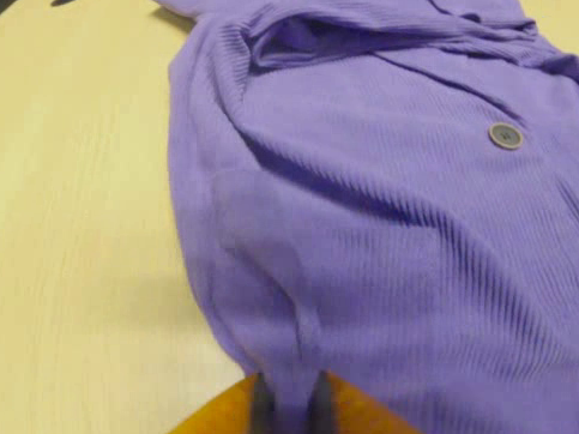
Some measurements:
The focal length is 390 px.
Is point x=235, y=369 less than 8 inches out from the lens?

Yes

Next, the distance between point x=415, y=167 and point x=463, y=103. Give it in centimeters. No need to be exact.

About 8 centimeters

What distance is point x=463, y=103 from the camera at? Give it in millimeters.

About 232 millimeters

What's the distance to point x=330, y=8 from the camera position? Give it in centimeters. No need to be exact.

About 23 centimeters

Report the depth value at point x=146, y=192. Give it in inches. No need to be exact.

About 8 inches

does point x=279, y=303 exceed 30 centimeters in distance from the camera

No

